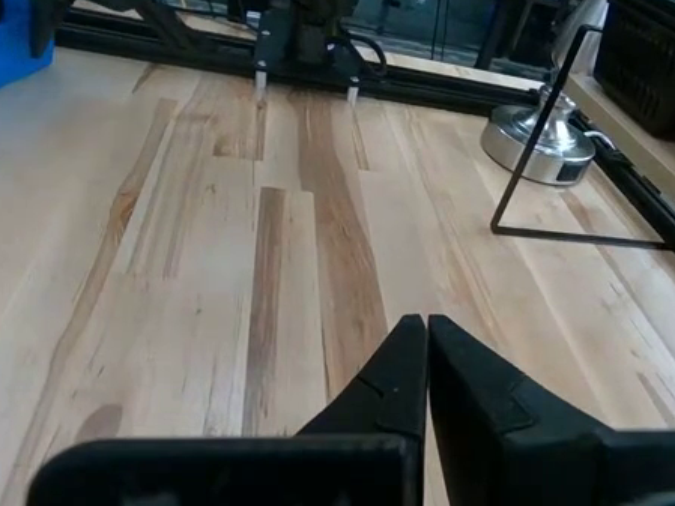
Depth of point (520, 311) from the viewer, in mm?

356mm.

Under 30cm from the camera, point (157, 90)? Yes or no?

No.

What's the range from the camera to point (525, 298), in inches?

14.4in.

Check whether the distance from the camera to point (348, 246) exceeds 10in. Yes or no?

Yes.

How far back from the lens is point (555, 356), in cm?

32.6cm.

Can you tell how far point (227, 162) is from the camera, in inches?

17.2in.

